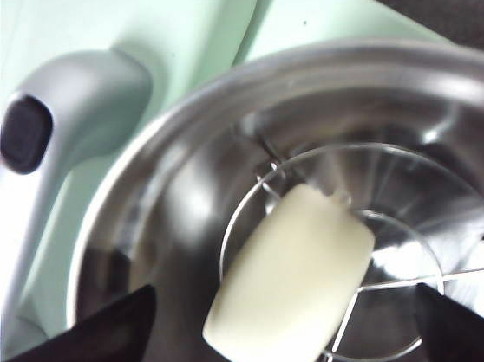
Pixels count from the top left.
[request] what's the in-plane offset to the smooth plain bun at 290,282 from the tool tip's line
[reply] 0.1 centimeters to the right / 1.0 centimeters up
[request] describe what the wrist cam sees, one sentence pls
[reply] A pale, smooth, bun-like block sits on a round wire rack inside a shiny metal pot, with a grey handle at the left and dark blurry gripper tips at the bottom edge.
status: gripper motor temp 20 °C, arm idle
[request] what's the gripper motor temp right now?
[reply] 20 °C
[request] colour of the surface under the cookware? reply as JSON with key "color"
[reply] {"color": "light green"}
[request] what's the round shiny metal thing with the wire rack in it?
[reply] It looks like a stainless steel pot or bowl, probably used as a steamer.
